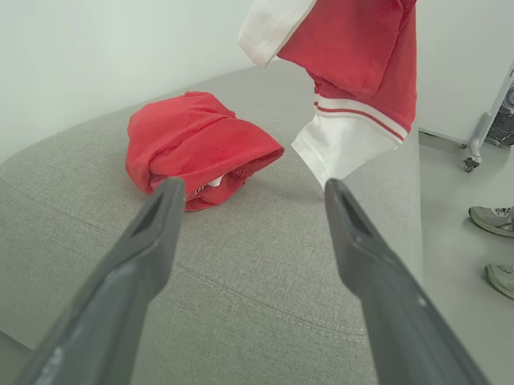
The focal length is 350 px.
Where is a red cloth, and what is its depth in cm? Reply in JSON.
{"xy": [195, 144], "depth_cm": 33.3}
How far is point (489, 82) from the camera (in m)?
1.476
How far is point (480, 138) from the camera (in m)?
1.551
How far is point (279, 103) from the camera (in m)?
0.733
